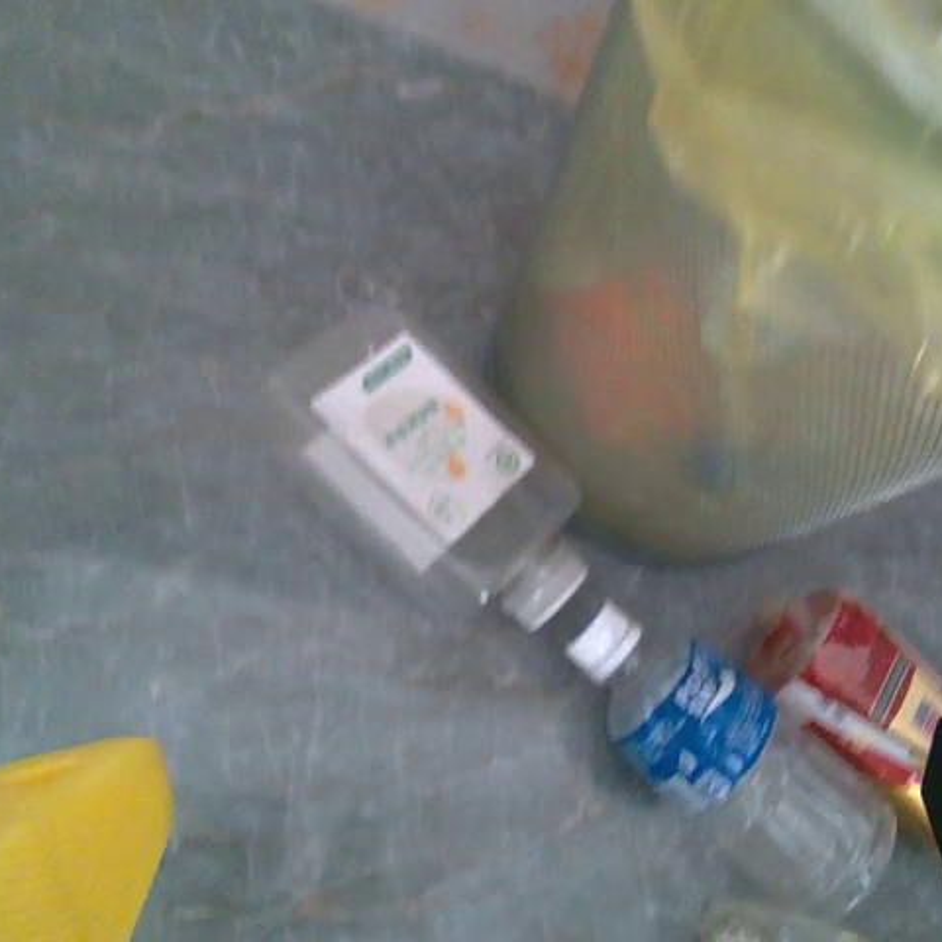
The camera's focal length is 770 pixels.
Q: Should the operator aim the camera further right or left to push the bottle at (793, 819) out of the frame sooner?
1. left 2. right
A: 1
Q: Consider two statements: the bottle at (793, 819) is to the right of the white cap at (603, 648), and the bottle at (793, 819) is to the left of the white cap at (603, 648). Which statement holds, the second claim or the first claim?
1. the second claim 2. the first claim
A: 2
